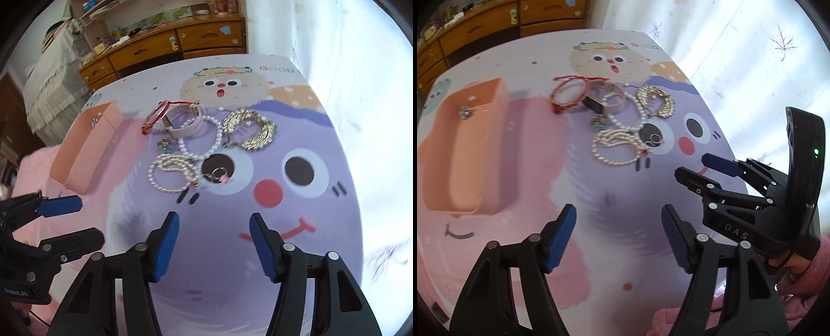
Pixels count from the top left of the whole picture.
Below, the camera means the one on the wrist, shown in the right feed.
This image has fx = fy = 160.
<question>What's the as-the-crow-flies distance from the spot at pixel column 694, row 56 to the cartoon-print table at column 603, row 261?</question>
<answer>About 43.4 centimeters apart.</answer>
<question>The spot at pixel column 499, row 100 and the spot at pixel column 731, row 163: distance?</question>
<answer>Best guess: 31.0 centimeters.</answer>
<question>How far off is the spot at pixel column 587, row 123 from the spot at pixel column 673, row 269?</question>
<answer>~24.0 centimeters</answer>
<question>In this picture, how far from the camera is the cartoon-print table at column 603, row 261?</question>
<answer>It's about 15.9 centimeters away.</answer>
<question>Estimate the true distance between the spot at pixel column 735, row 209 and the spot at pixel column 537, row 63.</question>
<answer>Looks like 36.4 centimeters.</answer>
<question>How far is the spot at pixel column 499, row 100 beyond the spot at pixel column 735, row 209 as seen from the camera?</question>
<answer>Depth difference is 5.9 centimeters.</answer>
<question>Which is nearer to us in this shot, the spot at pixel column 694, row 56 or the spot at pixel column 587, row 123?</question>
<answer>The spot at pixel column 587, row 123.</answer>
